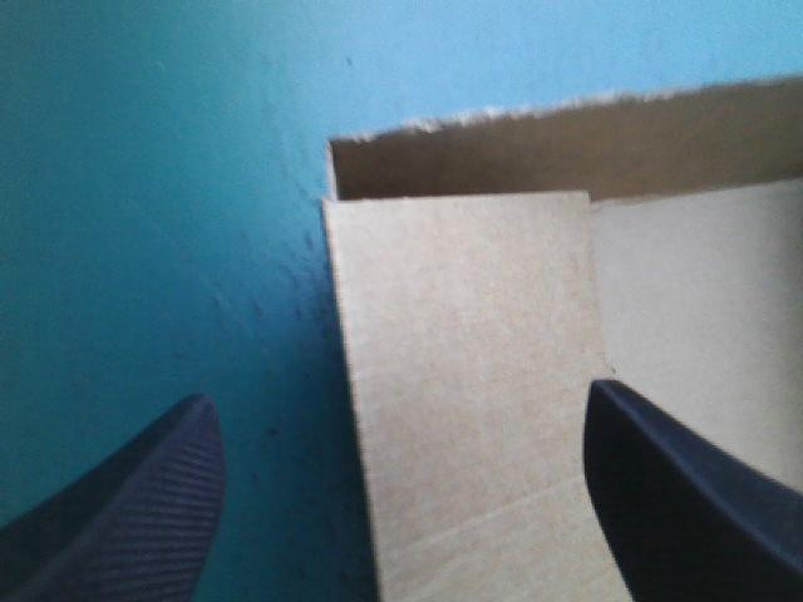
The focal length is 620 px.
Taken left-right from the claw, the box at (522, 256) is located 3.9 centimetres to the right.
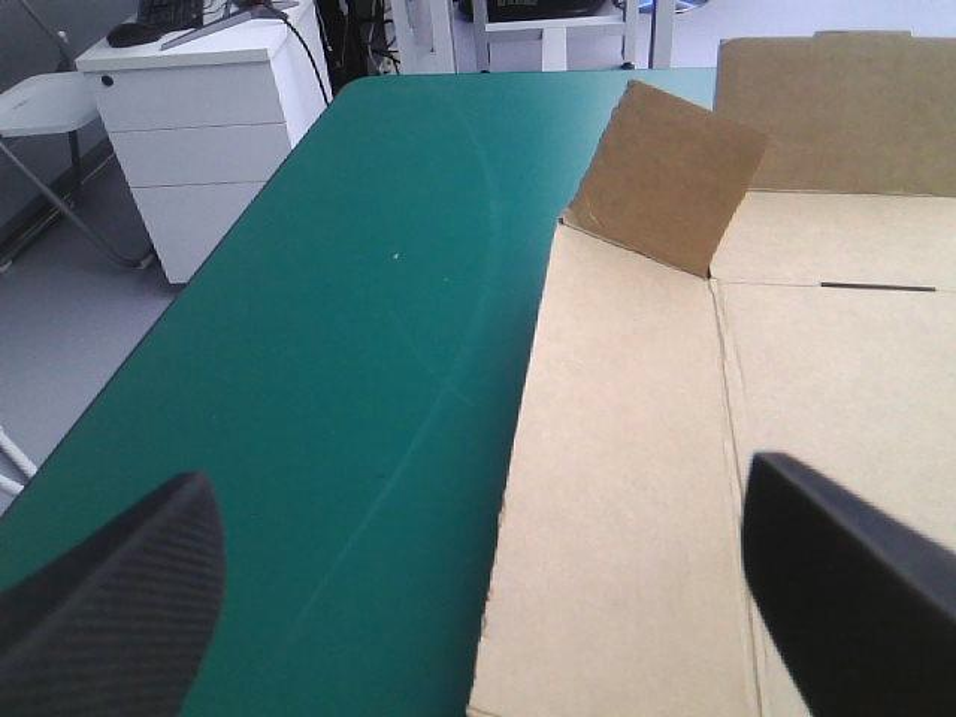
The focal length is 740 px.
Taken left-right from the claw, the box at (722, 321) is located 13.9 centimetres to the right.
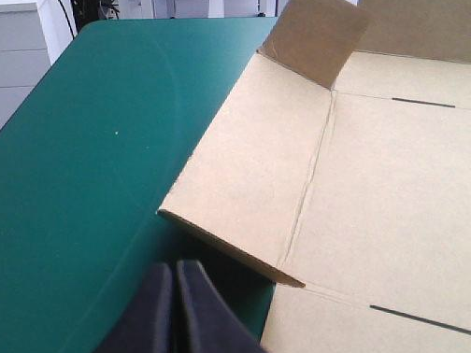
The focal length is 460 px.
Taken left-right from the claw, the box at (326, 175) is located 14.1 centimetres to the right.
